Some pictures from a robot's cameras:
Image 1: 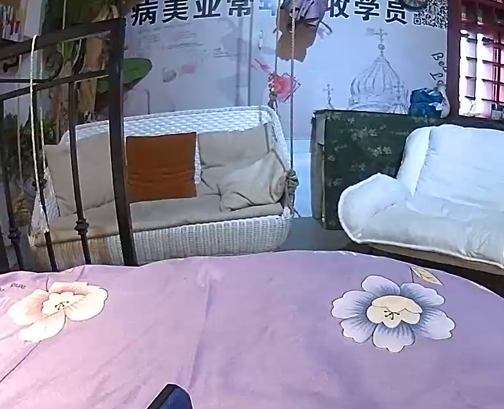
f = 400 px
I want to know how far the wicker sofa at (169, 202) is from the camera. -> 1.77 m
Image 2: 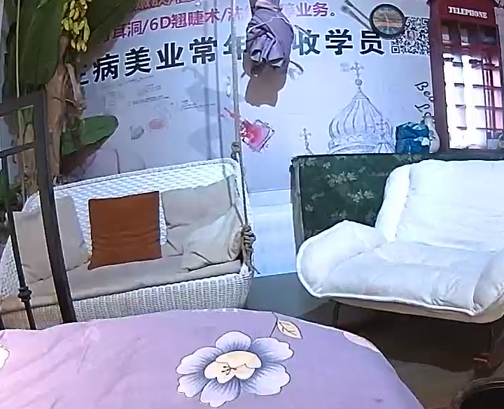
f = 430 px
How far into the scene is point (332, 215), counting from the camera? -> 2.38 m
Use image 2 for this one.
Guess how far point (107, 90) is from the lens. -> 2.74 m
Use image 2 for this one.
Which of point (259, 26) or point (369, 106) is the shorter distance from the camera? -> point (259, 26)
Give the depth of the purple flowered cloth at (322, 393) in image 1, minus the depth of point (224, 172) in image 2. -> -1.75 m
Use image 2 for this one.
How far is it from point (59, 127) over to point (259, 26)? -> 1.26 m
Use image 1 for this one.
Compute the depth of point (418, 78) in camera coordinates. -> 2.62 m
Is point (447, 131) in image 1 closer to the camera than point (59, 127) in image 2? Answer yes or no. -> yes
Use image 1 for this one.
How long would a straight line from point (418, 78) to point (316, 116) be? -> 0.85 m
